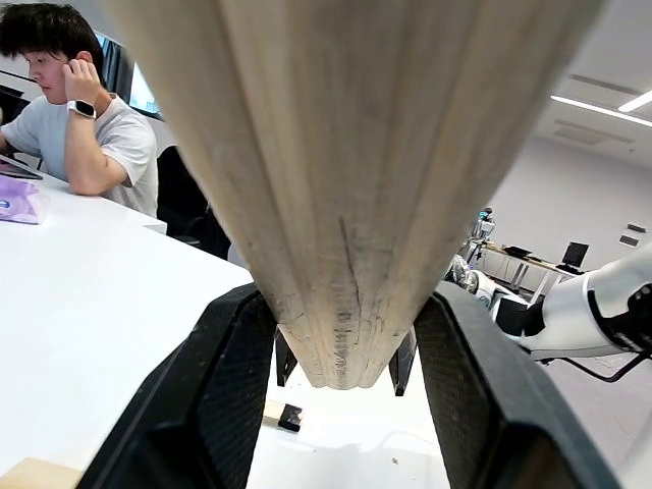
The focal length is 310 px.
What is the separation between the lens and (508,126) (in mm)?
40

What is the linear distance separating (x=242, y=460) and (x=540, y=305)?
338mm

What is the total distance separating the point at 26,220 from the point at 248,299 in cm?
72.1

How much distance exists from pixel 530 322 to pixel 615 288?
0.265 ft

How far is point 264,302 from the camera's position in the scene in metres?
0.082

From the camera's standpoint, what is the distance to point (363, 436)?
0.341 metres

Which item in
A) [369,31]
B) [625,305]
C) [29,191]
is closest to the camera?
[369,31]

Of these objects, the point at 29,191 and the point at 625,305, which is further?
the point at 29,191

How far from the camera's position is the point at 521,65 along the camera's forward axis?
0.035m

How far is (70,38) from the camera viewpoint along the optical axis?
789 mm

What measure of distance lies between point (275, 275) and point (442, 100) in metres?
0.045

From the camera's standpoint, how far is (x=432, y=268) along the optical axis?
6.3 centimetres

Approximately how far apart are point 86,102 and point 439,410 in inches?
43.70

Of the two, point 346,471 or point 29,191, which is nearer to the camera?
point 346,471

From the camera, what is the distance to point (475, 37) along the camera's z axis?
0.108 ft

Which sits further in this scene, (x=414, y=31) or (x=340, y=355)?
(x=340, y=355)

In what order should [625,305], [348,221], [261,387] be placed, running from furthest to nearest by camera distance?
1. [625,305]
2. [261,387]
3. [348,221]

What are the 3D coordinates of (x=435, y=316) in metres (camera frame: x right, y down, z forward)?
(0.025, 0.013, 0.076)

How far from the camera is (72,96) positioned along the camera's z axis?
799 mm

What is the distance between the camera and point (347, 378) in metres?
0.127

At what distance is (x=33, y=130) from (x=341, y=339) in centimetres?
123.8

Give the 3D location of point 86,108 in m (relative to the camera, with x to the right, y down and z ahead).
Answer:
(-0.643, -0.402, 0.796)

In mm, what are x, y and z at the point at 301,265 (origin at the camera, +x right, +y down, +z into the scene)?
(-7, 0, 62)
